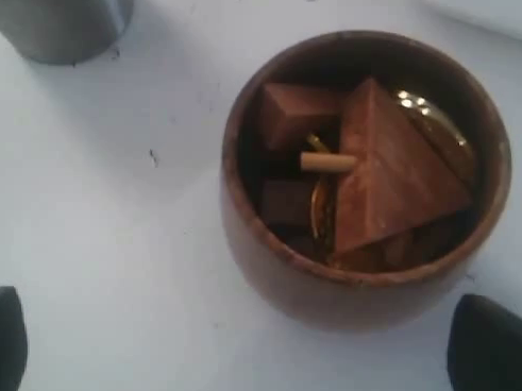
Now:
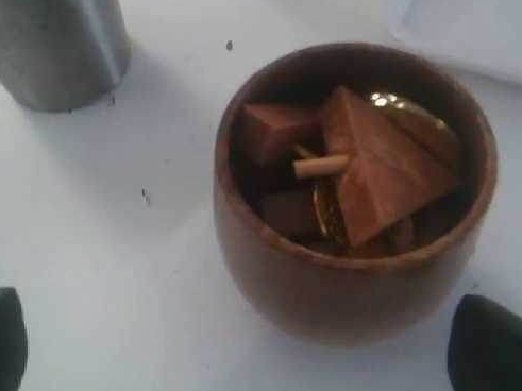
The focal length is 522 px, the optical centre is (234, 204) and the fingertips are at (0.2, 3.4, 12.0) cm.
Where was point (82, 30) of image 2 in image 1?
out of view
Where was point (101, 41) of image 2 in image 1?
out of view
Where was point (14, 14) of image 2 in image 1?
out of view
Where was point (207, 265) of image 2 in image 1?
[216, 230]
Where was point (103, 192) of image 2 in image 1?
[111, 152]
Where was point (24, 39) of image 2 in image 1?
out of view
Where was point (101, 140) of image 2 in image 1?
[107, 96]
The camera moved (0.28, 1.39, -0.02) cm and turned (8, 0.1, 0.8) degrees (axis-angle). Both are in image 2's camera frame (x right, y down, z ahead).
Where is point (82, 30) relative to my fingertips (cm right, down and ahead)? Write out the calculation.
Match in image 1: out of view, so can't triangulate
Depth by eye ~ 21.4 cm
Right of the camera = (x - centre x) * depth / focal length = (82 - 234) * 21.4 / 522 = -6.2 cm
Down from the camera = (y - centre y) * depth / focal length = (30 - 204) * 21.4 / 522 = -7.1 cm
From the fingertips = (right, down, depth) - fingertips = (-6.2, -7.1, 21.4) - (0.2, 3.4, 12.0) = (-6.4, -10.5, 9.4) cm
Between the fingers? no
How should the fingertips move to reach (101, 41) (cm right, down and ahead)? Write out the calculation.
Match in image 1: out of view, so can't triangulate
Depth by eye ~ 22.9 cm
Right of the camera = (x - centre x) * depth / focal length = (101 - 234) * 22.9 / 522 = -5.8 cm
Down from the camera = (y - centre y) * depth / focal length = (41 - 204) * 22.9 / 522 = -7.2 cm
From the fingertips = (right, down, depth) - fingertips = (-5.8, -7.2, 22.9) - (0.2, 3.4, 12.0) = (-6.0, -10.6, 10.9) cm
Between the fingers? no
